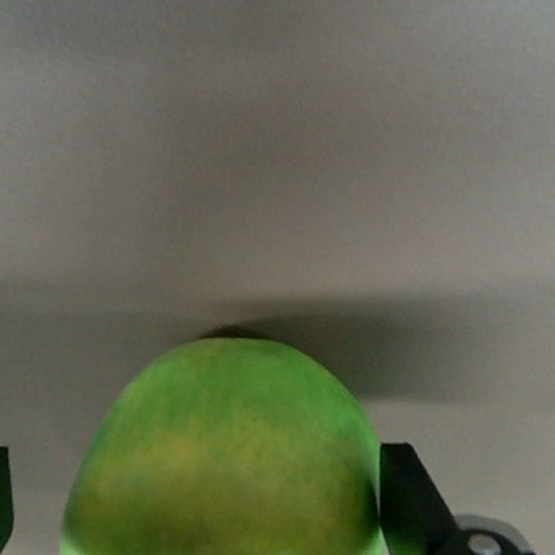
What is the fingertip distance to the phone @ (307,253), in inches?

No phone in view, so I can't say.

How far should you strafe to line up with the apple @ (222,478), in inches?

right: 0.3 inches

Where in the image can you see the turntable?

I can't tell, because I don't see any turntable.

